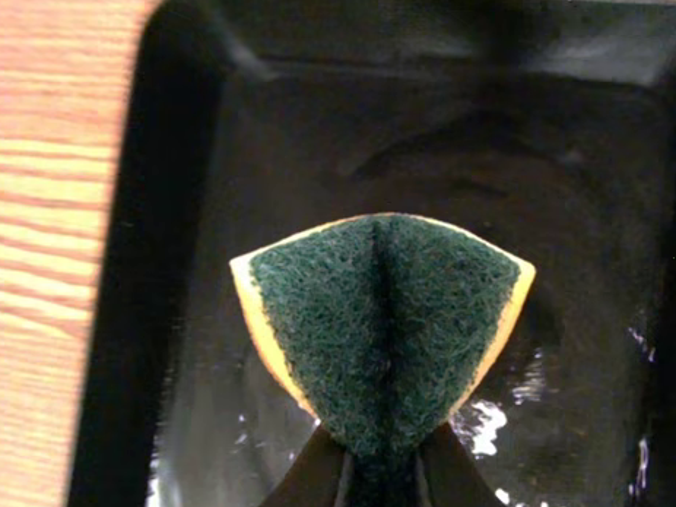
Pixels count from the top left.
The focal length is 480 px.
How far back from the lens is point (193, 66)?
[A] 374 millimeters
[B] 171 millimeters
B
The green-and-yellow sponge located at (378, 325) or point (142, 326): which one is nearer the camera?
[A] point (142, 326)
[B] the green-and-yellow sponge located at (378, 325)
B
How far apart, point to point, are point (570, 311) and the green-and-yellow sponge located at (378, 325)?
[A] 167 millimeters
[B] 43 millimeters
[C] 106 millimeters
[D] 67 millimeters
C
What depth does the camera see point (570, 311) at?
[A] 251 millimeters
[B] 159 millimeters
B
